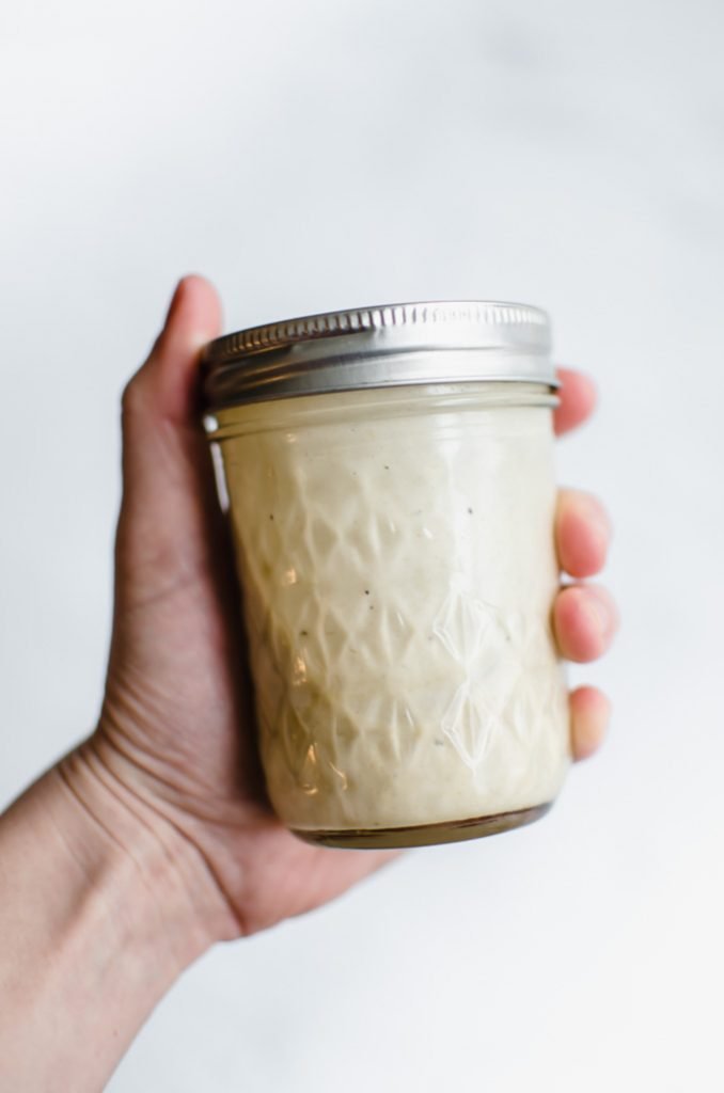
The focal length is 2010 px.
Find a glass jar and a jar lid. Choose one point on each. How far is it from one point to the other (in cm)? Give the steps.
Glass jar: at (397, 565), depth ≈ 39.1 cm
Jar lid: at (379, 350), depth ≈ 38.7 cm
Difference across the image ≈ 4.2 cm
Depth difference = 39.1 − 38.7 = 0.4 cm
Total distance = √(difference across the image² + depth difference²) = √(4.2² + 0.4²) = 4.2 cm
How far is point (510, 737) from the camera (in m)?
0.40
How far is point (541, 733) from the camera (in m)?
0.41
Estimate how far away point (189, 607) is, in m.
0.46
